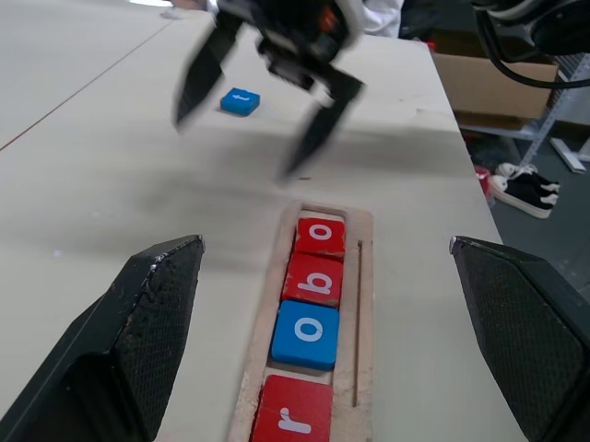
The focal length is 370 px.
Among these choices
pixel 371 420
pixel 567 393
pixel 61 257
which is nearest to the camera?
pixel 567 393

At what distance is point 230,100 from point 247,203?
14.0 cm

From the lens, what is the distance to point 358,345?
179 millimetres

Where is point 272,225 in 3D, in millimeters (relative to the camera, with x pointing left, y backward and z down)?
(15, -239, 0)

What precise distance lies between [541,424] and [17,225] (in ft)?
0.851

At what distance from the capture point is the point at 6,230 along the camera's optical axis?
20.9 cm

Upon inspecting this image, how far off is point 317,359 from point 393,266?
0.084m

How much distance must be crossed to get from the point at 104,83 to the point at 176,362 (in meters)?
0.368

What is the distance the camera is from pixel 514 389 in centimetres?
7.4

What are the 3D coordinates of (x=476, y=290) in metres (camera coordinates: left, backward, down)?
(-0.045, -0.090, 0.016)

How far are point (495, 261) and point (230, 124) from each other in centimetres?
28.5

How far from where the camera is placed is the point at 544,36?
0.256 m

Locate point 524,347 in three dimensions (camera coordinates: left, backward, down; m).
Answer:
(-0.045, -0.071, 0.024)

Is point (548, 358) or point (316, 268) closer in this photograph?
point (548, 358)

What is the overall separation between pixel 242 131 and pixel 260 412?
238mm

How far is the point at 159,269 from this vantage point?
2.89 inches

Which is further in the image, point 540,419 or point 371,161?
point 371,161

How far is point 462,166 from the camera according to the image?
0.325 meters

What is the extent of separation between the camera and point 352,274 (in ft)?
0.697

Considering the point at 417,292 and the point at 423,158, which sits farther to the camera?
the point at 423,158

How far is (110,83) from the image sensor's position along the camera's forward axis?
0.362m

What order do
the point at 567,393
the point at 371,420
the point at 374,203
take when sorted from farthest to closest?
the point at 374,203, the point at 371,420, the point at 567,393

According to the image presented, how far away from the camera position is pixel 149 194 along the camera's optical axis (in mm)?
245
